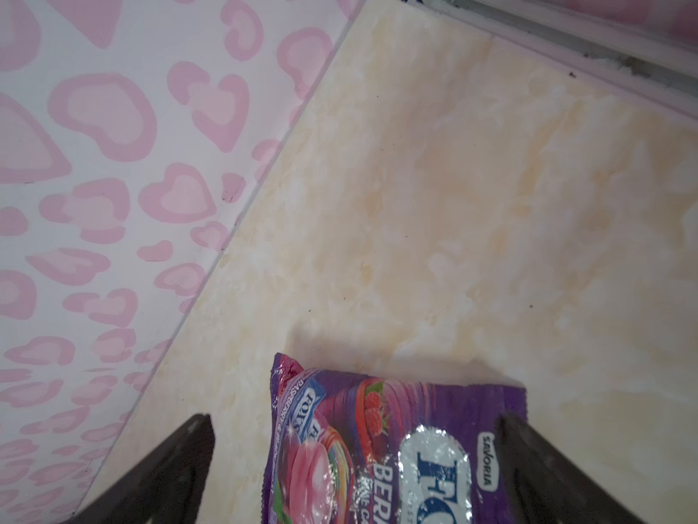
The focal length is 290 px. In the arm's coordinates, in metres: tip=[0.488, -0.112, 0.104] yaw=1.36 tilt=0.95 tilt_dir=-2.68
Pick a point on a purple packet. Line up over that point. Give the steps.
Purple packet: at (381, 450)
Going straight down, the gripper lands at: (447, 394)
Offset right in the picture ≈ -0.034 m
Offset up in the picture ≈ -0.028 m
Picture right, in the arm's axes = (cos(yaw), sin(yaw)) = (cos(1.36), sin(1.36)) = (0.209, 0.978)
Picture up, in the arm's axes = (-sin(yaw), cos(yaw)) = (-0.978, 0.209)
Move = offset right × picture right + offset up × picture up = -0.034 × (0.209, 0.978) + (-0.028) × (-0.978, 0.209) = (0.020, -0.039) m
New position = tip + move = (0.488, -0.112) + (0.020, -0.039) = (0.508, -0.151) m
Length of the move = √(0.020² + (-0.039)²) = 0.044 m
Already lined up (within 0.02 m)? 0.044 ≥ 0.02, so no
